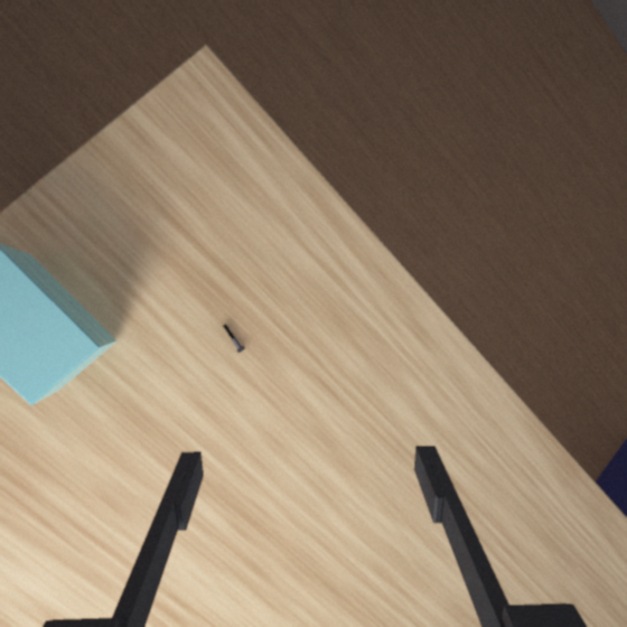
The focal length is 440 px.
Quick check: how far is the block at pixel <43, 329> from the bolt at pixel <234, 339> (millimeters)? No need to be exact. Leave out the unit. 133
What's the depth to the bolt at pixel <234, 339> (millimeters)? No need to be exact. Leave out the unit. 353
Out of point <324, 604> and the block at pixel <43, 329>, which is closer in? block at pixel <43, 329>
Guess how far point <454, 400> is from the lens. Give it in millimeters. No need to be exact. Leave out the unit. 411
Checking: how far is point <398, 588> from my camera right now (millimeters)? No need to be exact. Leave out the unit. 396
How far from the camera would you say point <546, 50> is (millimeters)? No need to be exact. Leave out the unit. 1333
